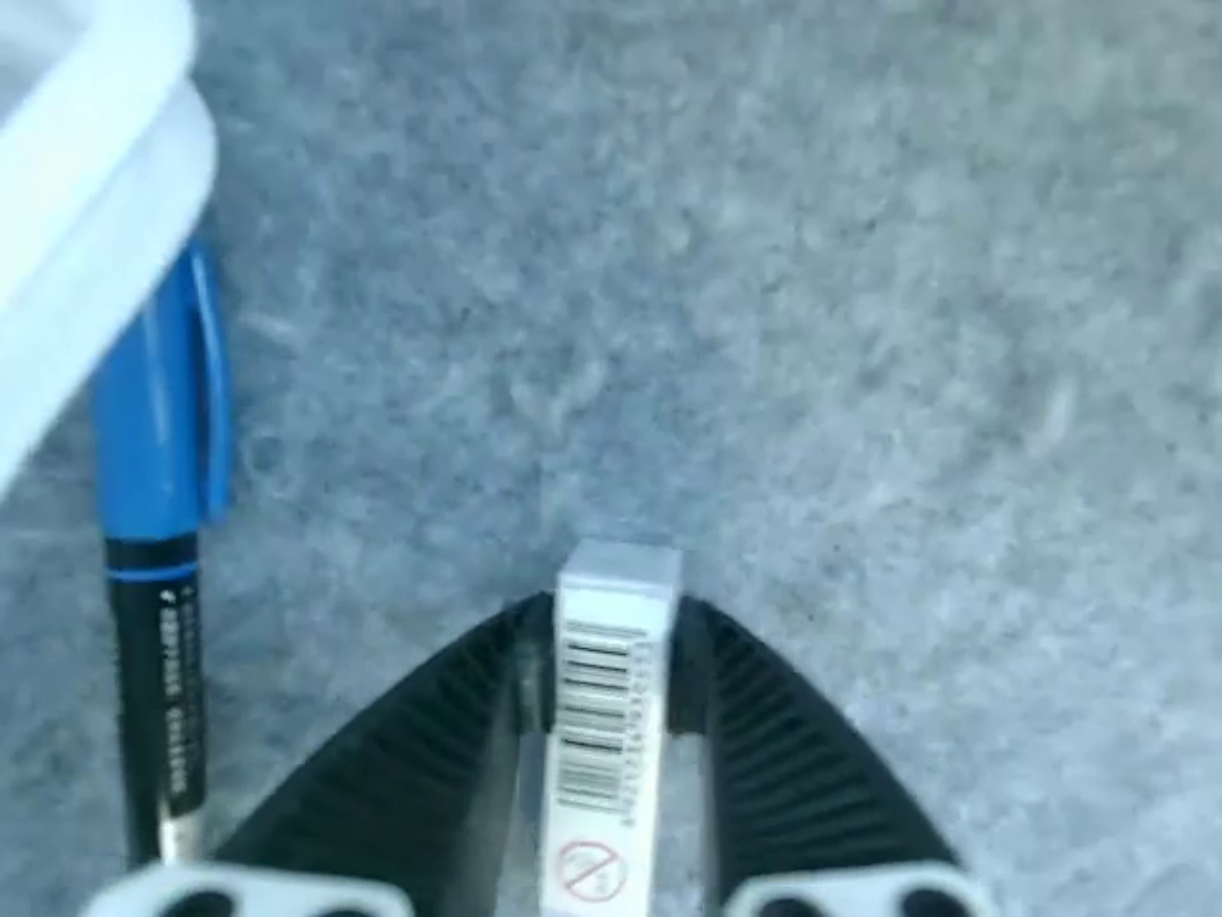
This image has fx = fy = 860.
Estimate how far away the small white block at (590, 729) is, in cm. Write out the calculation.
Physical span ≈ 1.6 cm
Edges: (550, 727), (664, 735)
Span in the image = √((664 - 550)² + (735 - 727)²) = 114 px
Depth = focal length · physical span / span in the image = 860 · 1.6 / 114 = 12.1 cm
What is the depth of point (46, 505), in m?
0.124
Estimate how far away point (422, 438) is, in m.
0.121
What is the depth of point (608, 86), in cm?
10.9
